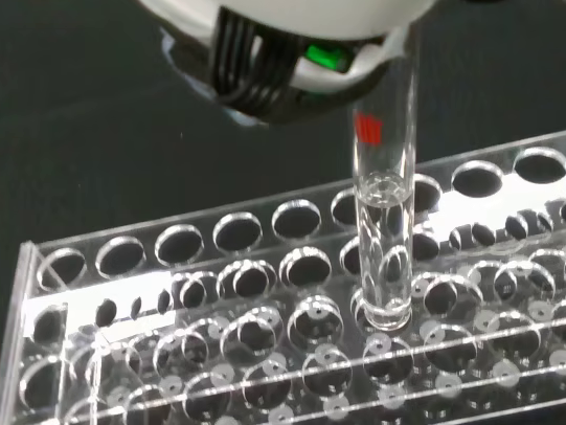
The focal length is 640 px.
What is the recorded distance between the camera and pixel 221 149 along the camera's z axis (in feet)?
1.272

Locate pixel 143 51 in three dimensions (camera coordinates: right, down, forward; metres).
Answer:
(-0.100, -0.116, 0.467)

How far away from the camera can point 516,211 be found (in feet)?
0.872

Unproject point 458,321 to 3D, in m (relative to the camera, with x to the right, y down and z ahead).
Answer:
(0.068, 0.042, 0.246)

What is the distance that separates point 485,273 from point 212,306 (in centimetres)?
11.3

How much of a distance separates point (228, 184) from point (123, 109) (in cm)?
10.9

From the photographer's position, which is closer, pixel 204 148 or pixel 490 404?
pixel 490 404

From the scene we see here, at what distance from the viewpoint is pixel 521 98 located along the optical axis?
37.3 cm

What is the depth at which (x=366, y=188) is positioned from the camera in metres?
0.174

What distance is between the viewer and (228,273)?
0.272m

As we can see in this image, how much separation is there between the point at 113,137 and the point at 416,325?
9.81 inches

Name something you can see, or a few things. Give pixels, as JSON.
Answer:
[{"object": "clear plastic rack", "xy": [265, 393]}, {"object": "clear test tube", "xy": [384, 215]}]

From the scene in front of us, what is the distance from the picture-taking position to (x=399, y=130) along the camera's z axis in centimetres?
15.6

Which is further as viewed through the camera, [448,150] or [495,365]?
[448,150]

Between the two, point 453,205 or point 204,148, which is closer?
point 453,205

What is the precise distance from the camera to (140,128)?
412 millimetres

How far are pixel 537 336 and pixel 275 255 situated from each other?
0.113 meters

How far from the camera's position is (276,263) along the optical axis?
26.6 centimetres
